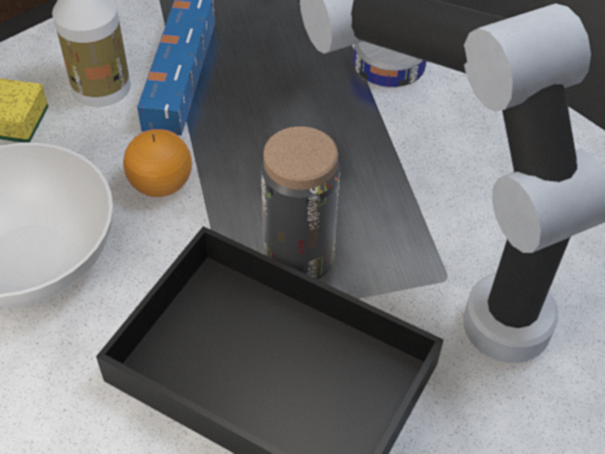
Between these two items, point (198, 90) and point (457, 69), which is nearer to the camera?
point (457, 69)

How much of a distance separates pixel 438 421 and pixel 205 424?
0.199 m

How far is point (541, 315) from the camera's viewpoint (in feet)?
2.600

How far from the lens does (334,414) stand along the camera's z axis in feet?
2.509

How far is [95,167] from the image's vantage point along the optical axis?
0.854m

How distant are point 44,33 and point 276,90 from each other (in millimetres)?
296

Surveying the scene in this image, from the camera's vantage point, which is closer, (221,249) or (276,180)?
(276,180)

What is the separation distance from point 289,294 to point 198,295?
85 mm

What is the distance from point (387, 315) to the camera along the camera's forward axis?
30.74 inches

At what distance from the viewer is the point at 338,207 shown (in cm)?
91.2

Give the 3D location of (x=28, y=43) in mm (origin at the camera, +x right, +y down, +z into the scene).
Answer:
(-325, -217, 1063)

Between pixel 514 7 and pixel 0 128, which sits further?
pixel 514 7

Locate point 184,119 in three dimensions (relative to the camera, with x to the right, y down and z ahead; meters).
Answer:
(-0.128, -0.117, 0.977)

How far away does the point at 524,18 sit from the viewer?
2.088 feet

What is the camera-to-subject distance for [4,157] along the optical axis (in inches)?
34.51

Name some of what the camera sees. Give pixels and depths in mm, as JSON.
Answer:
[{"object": "tray", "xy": [268, 356], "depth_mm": 800}, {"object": "box", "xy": [177, 66], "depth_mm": 984}]

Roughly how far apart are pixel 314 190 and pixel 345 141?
23.4cm

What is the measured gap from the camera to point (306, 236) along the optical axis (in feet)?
2.590
